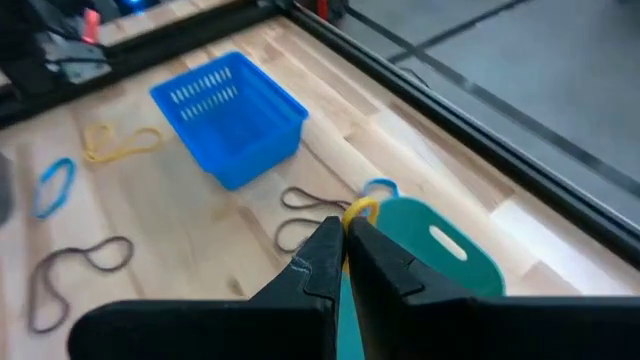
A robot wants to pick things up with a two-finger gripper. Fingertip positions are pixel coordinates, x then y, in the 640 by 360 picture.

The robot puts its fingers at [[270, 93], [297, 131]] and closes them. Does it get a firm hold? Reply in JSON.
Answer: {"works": false, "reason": "too_narrow"}

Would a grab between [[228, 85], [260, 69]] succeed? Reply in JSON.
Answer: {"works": false, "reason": "off_balance"}

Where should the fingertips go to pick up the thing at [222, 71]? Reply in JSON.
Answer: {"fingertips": [[176, 152], [199, 140]]}

